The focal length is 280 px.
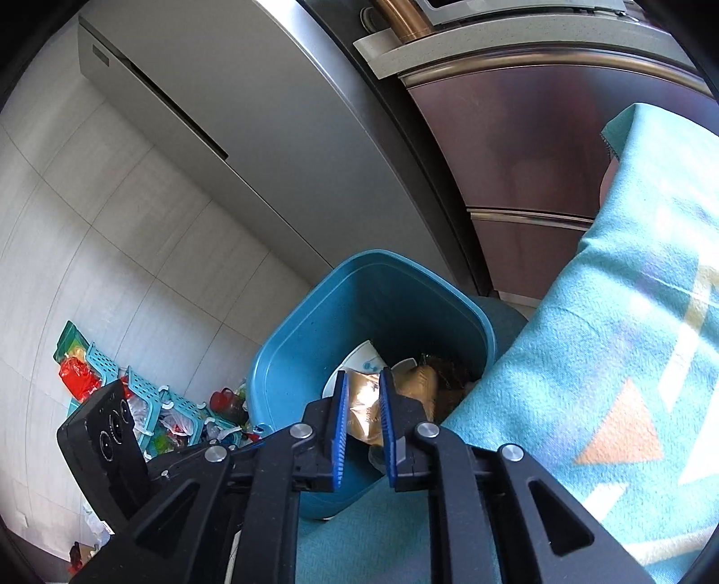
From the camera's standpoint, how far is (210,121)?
496mm

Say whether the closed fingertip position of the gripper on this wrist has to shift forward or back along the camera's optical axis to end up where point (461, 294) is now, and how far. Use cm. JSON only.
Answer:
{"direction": "forward", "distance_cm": 4.7}

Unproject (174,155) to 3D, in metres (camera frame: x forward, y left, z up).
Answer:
(0.748, 0.716, 0.597)

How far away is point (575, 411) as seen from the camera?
0.225 feet

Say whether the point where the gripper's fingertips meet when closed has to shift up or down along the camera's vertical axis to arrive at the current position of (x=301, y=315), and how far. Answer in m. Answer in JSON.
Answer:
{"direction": "up", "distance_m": 0.033}

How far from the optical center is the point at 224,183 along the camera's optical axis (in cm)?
79.5

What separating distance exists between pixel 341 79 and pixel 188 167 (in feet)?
2.665

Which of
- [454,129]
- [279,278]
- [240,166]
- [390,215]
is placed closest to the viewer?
[454,129]

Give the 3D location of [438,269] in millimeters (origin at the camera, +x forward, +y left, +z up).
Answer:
(663, -191, 104)

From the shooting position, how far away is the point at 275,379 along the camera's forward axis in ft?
0.896

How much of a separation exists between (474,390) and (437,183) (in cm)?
53.5

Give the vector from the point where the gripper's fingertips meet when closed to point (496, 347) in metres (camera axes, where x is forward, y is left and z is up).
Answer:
(0.020, -0.079, 0.015)

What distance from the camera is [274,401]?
0.256 m

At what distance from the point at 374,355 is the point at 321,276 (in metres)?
0.939

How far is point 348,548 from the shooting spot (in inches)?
3.30

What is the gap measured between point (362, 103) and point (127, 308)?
1.133 metres

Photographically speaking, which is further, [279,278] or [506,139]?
[279,278]

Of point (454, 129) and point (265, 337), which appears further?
point (265, 337)

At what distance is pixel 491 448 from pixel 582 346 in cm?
5.0

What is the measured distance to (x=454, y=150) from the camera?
0.428 meters

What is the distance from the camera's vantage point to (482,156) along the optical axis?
40.4cm

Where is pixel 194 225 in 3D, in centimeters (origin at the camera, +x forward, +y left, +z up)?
(98.8, 71.4, 36.9)

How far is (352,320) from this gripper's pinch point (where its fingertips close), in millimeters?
178

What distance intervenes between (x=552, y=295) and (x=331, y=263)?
0.923 metres

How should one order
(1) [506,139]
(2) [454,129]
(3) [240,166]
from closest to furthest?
(1) [506,139]
(2) [454,129]
(3) [240,166]

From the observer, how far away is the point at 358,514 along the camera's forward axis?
0.093 meters

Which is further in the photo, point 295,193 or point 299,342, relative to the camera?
point 295,193
